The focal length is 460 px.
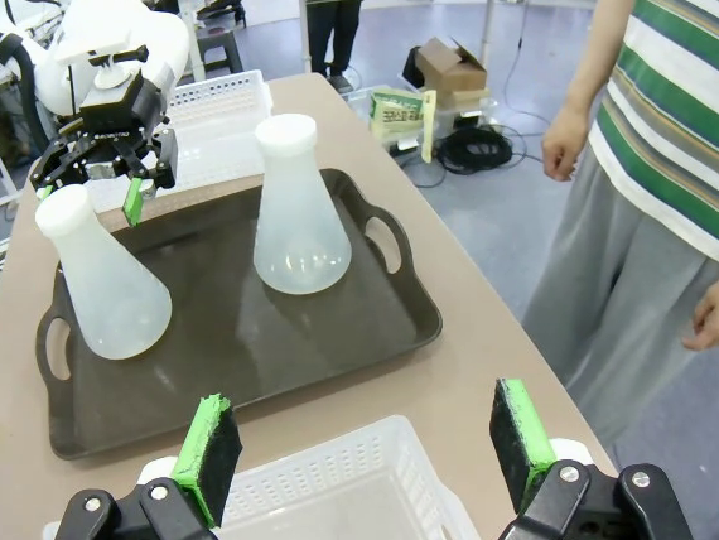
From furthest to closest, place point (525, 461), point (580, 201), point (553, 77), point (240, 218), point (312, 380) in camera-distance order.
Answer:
point (553, 77) > point (580, 201) > point (240, 218) > point (312, 380) > point (525, 461)

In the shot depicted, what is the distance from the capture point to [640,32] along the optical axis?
16.77 inches

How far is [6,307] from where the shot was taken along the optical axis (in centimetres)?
47.1

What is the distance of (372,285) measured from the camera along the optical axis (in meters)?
0.475

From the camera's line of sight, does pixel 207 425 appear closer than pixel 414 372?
Yes

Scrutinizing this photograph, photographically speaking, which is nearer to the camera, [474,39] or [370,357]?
[370,357]

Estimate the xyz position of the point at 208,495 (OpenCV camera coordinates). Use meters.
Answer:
(-0.037, 0.054, 0.097)

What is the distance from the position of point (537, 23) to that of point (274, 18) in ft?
8.337

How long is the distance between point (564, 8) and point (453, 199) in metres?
4.199

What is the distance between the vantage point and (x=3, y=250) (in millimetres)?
736

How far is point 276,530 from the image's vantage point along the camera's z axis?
312mm

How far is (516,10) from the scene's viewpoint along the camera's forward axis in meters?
4.073

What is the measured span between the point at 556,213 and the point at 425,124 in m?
0.700

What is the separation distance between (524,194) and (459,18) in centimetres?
263.9

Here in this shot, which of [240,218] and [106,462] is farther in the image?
[240,218]

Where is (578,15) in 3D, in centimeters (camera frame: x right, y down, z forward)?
(247.4, -291.8, 420.2)

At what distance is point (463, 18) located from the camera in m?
3.707

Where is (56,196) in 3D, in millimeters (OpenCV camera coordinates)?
(-254, -65, 320)

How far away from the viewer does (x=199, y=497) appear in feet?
0.302

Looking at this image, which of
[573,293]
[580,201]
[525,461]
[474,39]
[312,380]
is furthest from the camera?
[474,39]

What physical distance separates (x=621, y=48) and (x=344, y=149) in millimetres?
421

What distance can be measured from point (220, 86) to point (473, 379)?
0.590 m

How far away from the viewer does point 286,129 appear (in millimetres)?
363
